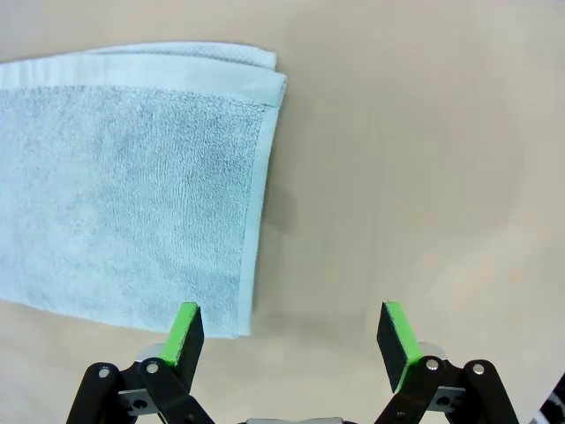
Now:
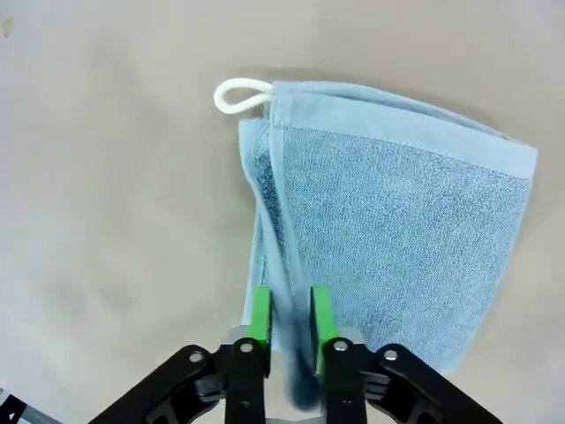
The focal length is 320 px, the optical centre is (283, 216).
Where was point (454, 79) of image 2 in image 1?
[65, 48]
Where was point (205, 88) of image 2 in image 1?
out of view
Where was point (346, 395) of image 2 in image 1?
on the gripper
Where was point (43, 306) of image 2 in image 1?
out of view
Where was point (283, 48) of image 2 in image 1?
out of view
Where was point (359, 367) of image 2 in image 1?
on the gripper
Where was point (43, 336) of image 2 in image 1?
out of view
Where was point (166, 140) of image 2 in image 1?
out of view
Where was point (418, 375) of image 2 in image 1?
on the gripper
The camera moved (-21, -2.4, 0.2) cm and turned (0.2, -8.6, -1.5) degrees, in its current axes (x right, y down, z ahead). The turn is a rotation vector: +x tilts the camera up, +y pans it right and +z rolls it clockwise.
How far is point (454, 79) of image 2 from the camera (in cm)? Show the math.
Match in image 1: (65, 48)
Lens distortion: too large to triangulate
Depth ~ 16.0 cm
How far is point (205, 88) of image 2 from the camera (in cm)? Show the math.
Match in image 1: out of view, so can't triangulate
Depth ~ 17.5 cm
